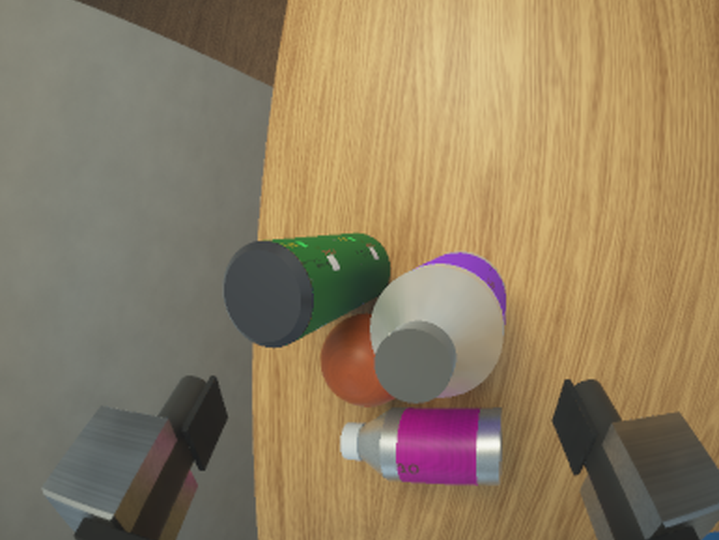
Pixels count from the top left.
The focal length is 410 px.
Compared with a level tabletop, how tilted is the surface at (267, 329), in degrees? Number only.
0
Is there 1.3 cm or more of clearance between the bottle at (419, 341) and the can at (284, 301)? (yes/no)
Yes
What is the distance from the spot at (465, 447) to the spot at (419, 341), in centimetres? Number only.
14.2
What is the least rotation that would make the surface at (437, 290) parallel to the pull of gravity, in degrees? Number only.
33
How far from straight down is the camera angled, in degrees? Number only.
22
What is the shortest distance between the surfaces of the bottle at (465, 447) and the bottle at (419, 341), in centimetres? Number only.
4.5
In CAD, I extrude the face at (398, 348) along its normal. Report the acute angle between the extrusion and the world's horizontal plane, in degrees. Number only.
90
